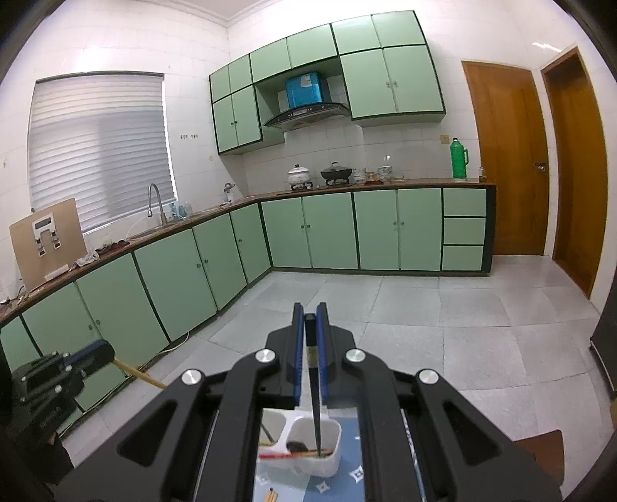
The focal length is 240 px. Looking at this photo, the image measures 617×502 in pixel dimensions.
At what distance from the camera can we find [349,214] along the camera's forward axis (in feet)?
6.474

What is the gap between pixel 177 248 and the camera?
1453 mm

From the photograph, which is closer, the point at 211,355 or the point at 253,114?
the point at 211,355

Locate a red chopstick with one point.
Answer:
[276,455]

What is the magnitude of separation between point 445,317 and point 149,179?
2.605m

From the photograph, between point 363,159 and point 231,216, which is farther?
point 363,159

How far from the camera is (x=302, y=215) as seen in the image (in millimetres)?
2162

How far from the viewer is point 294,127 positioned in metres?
2.337

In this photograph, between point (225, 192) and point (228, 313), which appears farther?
point (225, 192)

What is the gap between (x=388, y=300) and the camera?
1.668 meters

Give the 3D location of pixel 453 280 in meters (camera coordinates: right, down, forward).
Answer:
(1.200, 0.234, 1.707)

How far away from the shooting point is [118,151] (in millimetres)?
1377

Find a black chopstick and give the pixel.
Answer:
(316,401)

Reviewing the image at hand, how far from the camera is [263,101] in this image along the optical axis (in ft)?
6.922

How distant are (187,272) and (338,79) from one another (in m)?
2.339

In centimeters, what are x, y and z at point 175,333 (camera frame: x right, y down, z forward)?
(-95.6, 58.0, 142.2)

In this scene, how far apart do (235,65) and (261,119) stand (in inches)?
31.69

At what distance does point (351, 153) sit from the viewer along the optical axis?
7.460 feet

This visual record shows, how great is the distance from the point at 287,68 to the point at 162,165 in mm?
1498
